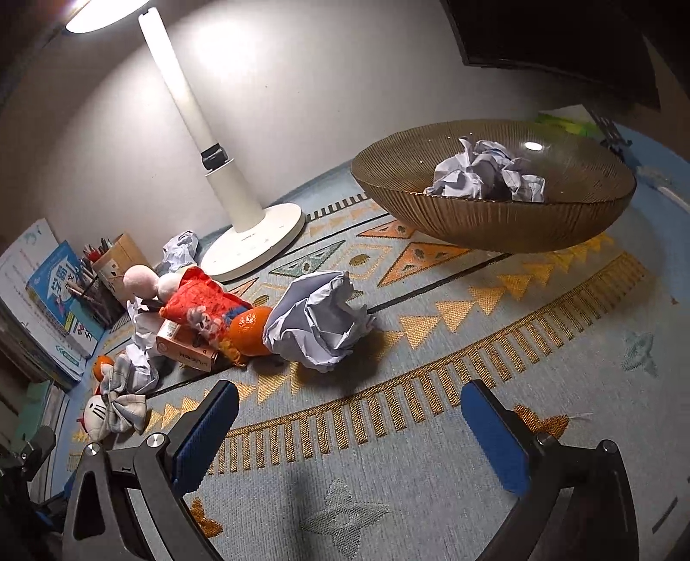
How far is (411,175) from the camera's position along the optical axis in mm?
268

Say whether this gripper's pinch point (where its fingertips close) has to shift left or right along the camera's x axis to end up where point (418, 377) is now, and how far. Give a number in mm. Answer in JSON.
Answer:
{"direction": "right", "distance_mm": 38}

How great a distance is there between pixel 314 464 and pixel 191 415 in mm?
75

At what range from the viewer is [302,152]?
14.09 inches

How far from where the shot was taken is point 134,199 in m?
0.323

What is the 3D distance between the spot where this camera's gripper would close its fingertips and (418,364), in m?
0.043

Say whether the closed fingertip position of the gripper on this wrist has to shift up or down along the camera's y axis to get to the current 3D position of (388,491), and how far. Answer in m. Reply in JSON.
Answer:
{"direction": "down", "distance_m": 0.051}

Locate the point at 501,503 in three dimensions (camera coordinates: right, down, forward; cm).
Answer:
(6.8, 8.8, 7.9)

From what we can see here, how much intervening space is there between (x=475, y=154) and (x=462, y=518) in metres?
0.282

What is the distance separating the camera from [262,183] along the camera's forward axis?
37.4cm

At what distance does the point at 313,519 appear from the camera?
0.100 m

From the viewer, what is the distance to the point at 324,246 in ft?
0.891

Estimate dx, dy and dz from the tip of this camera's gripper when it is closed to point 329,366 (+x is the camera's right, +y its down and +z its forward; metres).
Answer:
(-0.011, -0.005, 0.009)

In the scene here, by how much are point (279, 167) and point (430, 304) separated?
0.331 meters

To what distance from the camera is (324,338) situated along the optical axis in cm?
13.9

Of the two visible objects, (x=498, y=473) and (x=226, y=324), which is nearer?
(x=498, y=473)

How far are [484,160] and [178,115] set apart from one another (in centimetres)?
42.2

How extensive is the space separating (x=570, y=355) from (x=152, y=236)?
57.4cm

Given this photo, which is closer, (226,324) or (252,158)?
(226,324)

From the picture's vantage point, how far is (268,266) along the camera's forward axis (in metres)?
0.283

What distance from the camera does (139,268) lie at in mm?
184

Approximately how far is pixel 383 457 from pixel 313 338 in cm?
7.2

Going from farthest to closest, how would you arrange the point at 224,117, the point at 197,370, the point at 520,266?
the point at 224,117
the point at 197,370
the point at 520,266

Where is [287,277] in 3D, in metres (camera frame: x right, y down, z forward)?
(-0.059, -0.027, 0.253)

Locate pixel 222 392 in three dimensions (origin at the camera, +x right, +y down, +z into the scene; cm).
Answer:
(-5.0, 3.4, 9.3)

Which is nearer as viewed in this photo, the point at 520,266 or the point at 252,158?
the point at 520,266

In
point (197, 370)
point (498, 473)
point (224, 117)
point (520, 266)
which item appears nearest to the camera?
point (498, 473)
